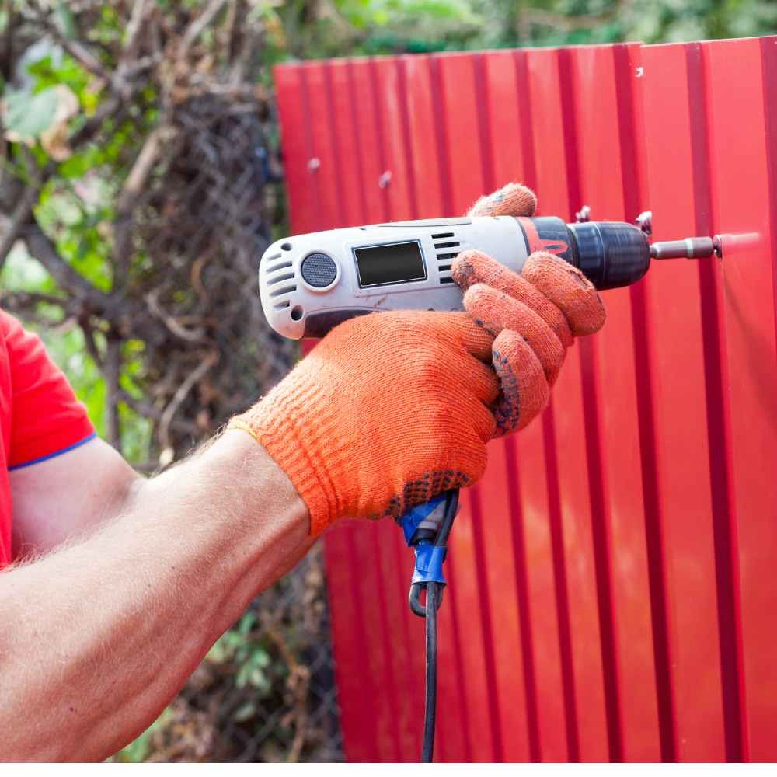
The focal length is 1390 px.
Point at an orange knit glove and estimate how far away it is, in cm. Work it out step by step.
Location: (425, 386)
Opposite edges: (291, 479), (580, 274)
Size in the image = sqrt((580 - 291)**2 + (479 - 274)**2) = 354 px
Real size ~ 22.2 cm
Distance = focal length * real size / size in the image = 1390 * 22.2 / 354 = 87.2 cm
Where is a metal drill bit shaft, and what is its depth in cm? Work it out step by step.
Location: (687, 248)
Opposite edges: (650, 251), (719, 246)
Size in the image = sqrt((719 - 650)**2 + (251 - 246)**2) = 69 px
Real size ~ 4.2 cm
Distance = focal length * real size / size in the image = 1390 * 4.2 / 69 = 84.6 cm
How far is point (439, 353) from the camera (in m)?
0.867
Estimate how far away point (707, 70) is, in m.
0.838
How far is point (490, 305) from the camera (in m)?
0.853
